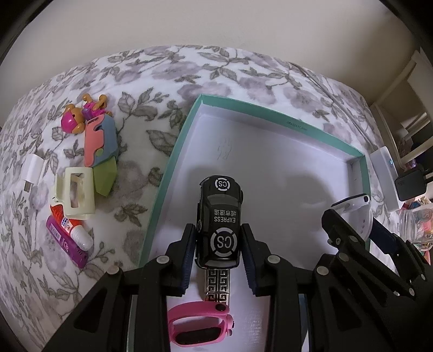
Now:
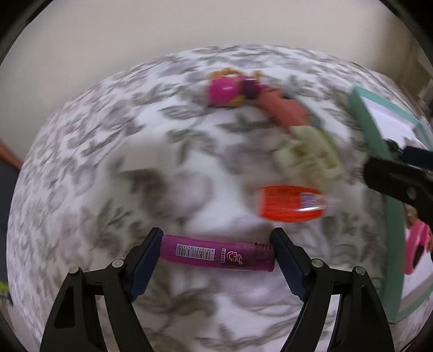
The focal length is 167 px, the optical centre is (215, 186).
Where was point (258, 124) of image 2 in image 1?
[80, 152]
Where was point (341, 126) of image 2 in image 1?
[153, 153]
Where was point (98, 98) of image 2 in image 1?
[41, 99]
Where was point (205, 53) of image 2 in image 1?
[112, 62]
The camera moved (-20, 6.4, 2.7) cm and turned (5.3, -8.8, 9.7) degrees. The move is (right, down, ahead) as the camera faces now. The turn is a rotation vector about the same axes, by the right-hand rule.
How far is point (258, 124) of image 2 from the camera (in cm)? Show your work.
Same point in image 1: (80, 152)
Lens distortion: too large to triangulate
Depth ≈ 16.4 cm
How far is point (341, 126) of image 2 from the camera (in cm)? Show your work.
Same point in image 1: (153, 153)
Lens distortion: too large to triangulate
Depth ≈ 15.2 cm
